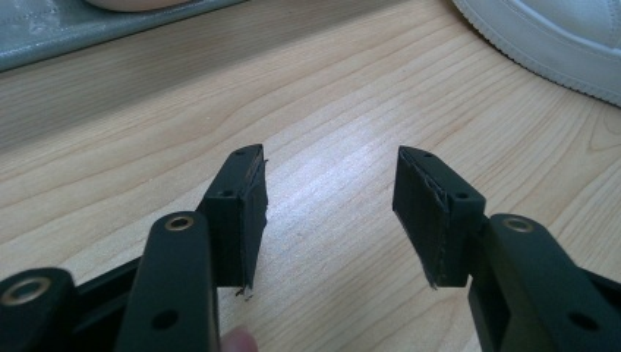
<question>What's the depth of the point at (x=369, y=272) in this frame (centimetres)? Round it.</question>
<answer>13 centimetres.</answer>
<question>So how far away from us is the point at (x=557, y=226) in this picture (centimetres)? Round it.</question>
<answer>It's 16 centimetres away.</answer>
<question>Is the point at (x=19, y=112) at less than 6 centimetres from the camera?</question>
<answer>No</answer>
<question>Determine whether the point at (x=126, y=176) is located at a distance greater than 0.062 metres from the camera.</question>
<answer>Yes</answer>
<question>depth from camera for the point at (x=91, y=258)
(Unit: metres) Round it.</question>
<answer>Roughly 0.12 metres.</answer>
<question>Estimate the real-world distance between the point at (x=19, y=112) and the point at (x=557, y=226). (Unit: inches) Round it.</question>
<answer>10 inches or so.</answer>
